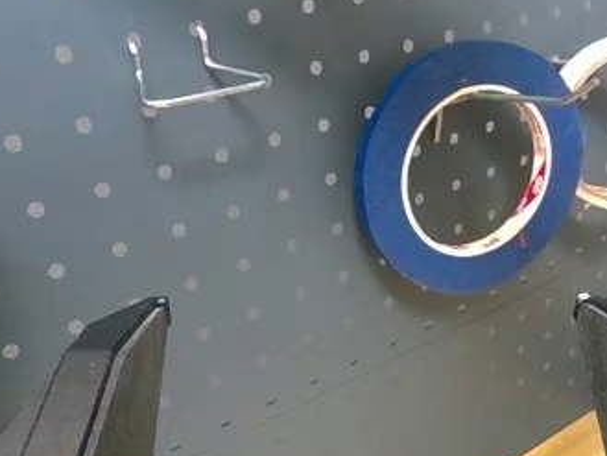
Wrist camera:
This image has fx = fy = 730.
Question: Quick one: depth of point (11, 17)?
(A) 49cm (B) 25cm
Answer: B

Question: Quick one: depth of point (246, 362)?
(A) 52cm (B) 33cm
Answer: B

Question: Quick one: depth of point (270, 445)?
(A) 176cm (B) 35cm (C) 60cm (D) 103cm
Answer: B

Question: Quick one: depth of point (462, 167)?
(A) 37cm (B) 58cm
Answer: A

Question: Quick one: depth of point (458, 168)?
(A) 37cm (B) 15cm (C) 23cm (D) 59cm
Answer: A

Question: Quick one: depth of point (511, 335)?
(A) 31cm (B) 62cm (C) 44cm (D) 87cm
Answer: C

Question: Find the real distance, not the image one, between point (11, 17) and point (458, 168).
(A) 35cm (B) 21cm
Answer: B

